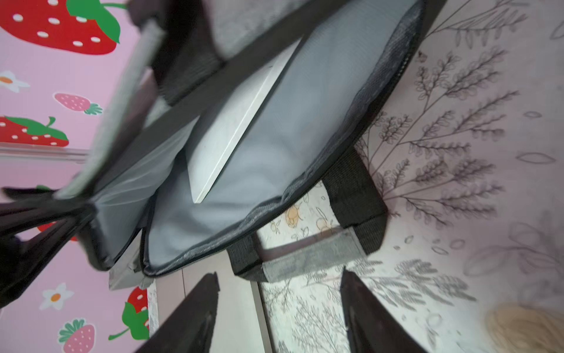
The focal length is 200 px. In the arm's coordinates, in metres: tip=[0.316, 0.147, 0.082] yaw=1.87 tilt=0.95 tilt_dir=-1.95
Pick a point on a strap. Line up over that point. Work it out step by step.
Strap: pixel (324, 250)
Going straight down, the gripper lands at: (351, 255)
Gap right in the image ~ -0.023 m
Gap up in the image ~ -0.002 m
Image right, in the arm's axes = (cos(yaw), sin(yaw)) = (cos(1.87), sin(1.87)) = (-0.295, 0.956)
Image up, in the arm's axes = (-sin(yaw), cos(yaw)) = (-0.956, -0.295)
Move = gap right * image right + gap up * image up = -0.023 * (-0.295, 0.956) + (-0.002) * (-0.956, -0.295) = (0.009, -0.021) m
Goal = tip + move = (0.316, 0.147) + (0.009, -0.021) = (0.325, 0.126) m
Distance to move = sqrt(0.009**2 + (-0.021)**2) = 0.023 m
Already lined up (within 0.02 m)? 0.023 >= 0.02, so no
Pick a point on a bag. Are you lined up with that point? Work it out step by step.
Bag: pixel (204, 46)
Going straight down, the gripper lands at: (351, 255)
Gap right in the image ~ 0.005 m (measured parallel to the ground, though from here the point appears left of the landing spot)
Gap up in the image ~ 0.091 m
Image right, in the arm's axes = (cos(yaw), sin(yaw)) = (cos(1.87), sin(1.87)) = (-0.295, 0.956)
Image up, in the arm's axes = (-sin(yaw), cos(yaw)) = (-0.956, -0.295)
Move = gap right * image right + gap up * image up = 0.005 * (-0.295, 0.956) + 0.091 * (-0.956, -0.295) = (-0.088, -0.022) m
Goal = tip + move = (0.316, 0.147) + (-0.088, -0.022) = (0.228, 0.125) m
Distance to move = sqrt((-0.088)**2 + (-0.022)**2) = 0.091 m
Lined up (within 0.02 m)? 0.091 >= 0.02, so no
